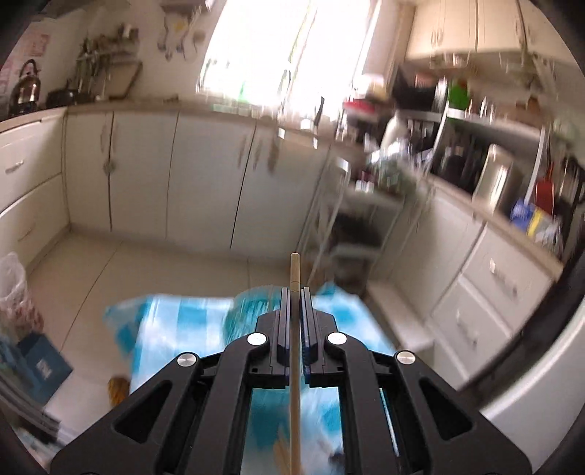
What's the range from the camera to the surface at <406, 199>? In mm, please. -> 997 millimetres
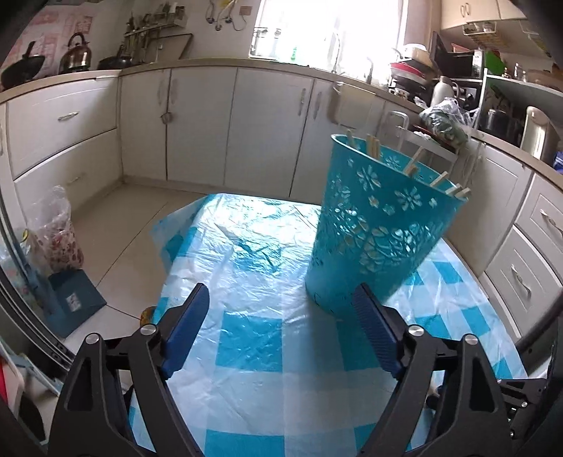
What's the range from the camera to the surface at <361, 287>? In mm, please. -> 106 millimetres
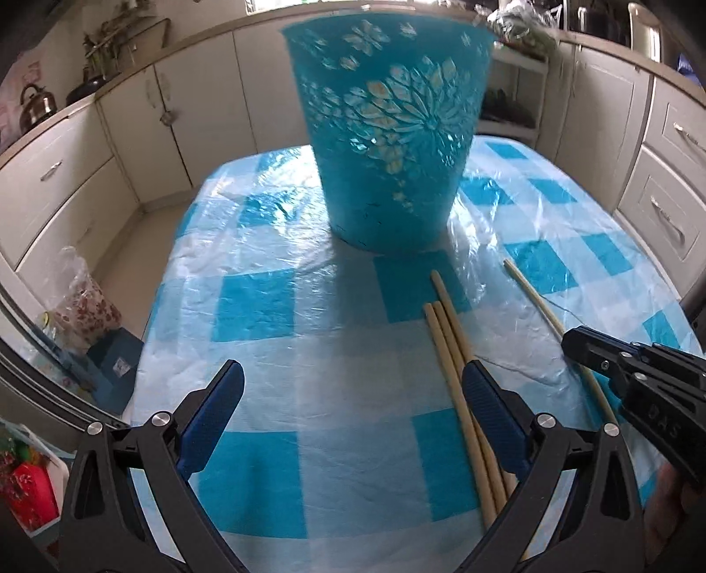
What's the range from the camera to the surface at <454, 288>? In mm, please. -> 175 millimetres
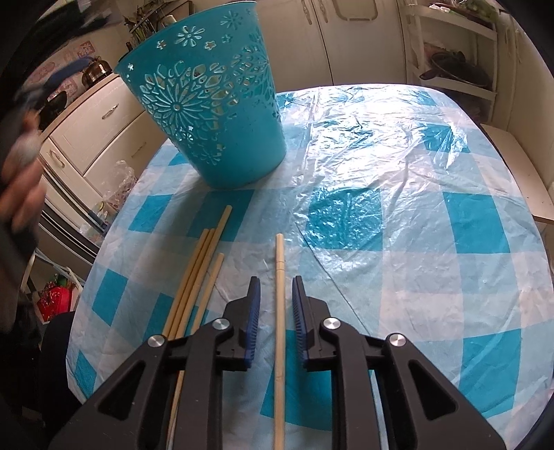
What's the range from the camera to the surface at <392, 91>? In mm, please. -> 240 millimetres
